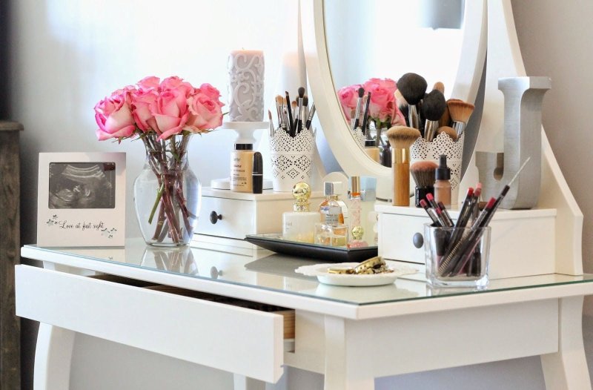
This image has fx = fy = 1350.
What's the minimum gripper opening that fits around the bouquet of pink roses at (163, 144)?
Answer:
The breadth of the bouquet of pink roses at (163, 144) is about 0.25 metres.
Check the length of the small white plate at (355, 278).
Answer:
Taking its longest dimension, the small white plate at (355, 278) measures about 0.20 metres.
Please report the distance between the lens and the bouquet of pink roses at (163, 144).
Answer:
Seen from the camera, the bouquet of pink roses at (163, 144) lies at a depth of 2.80 metres.
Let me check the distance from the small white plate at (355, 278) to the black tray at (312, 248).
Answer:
The vector from the small white plate at (355, 278) to the black tray at (312, 248) has a length of 0.33 metres.
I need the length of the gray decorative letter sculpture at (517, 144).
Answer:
In real life, the gray decorative letter sculpture at (517, 144) is about 0.22 metres long.
